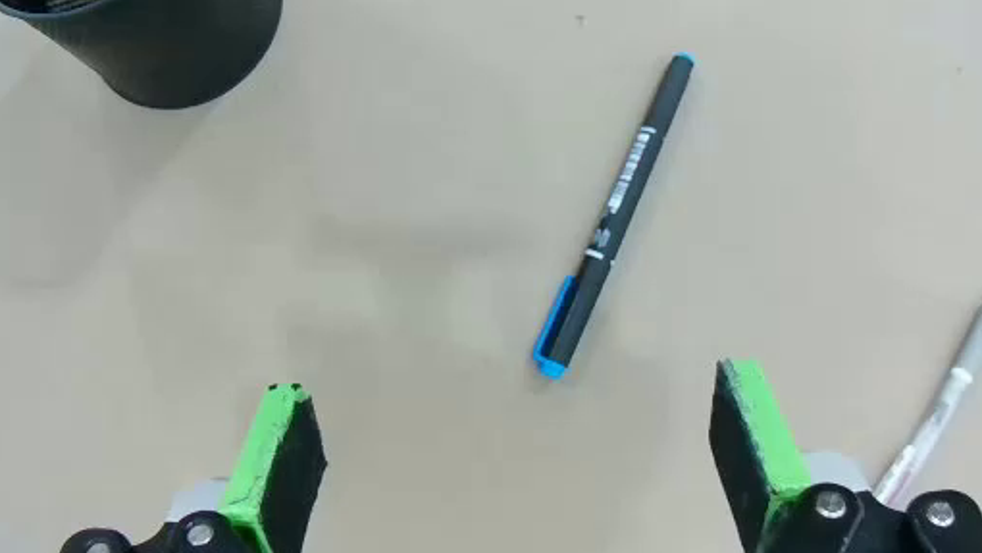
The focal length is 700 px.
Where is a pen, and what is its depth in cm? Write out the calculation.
Pixel: (582, 289)
Endpoints: (544, 372), (685, 55)
Span in the image = sqrt((685 - 544)**2 + (372 - 55)**2) = 347 px
Actual span ~ 13.1 cm
Distance from the camera = focal length * actual span / span in the image = 700 * 13.1 / 347 = 26.4 cm
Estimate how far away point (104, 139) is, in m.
0.23
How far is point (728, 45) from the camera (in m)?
0.27
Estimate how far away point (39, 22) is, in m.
0.15
